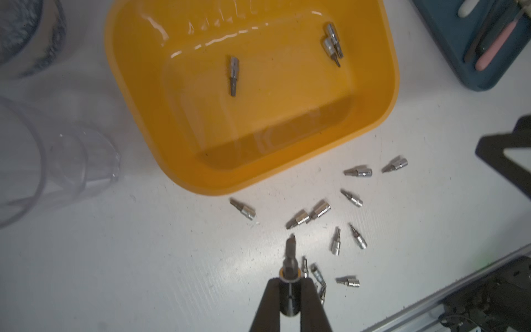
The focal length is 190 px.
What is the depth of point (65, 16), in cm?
18.3
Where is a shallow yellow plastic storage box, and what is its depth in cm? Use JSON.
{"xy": [222, 141], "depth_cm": 22.6}
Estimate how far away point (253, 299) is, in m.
0.251
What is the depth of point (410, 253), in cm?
29.9
